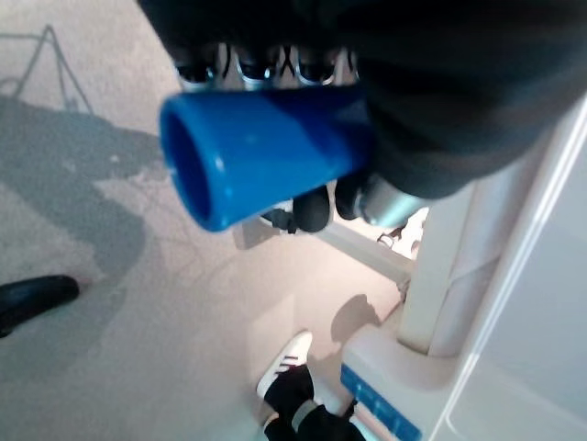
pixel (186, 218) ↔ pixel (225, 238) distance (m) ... 0.116
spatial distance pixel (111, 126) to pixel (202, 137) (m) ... 0.515
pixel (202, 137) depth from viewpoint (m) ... 0.070
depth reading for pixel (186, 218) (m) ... 0.628
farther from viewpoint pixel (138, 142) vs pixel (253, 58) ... pixel (138, 142)
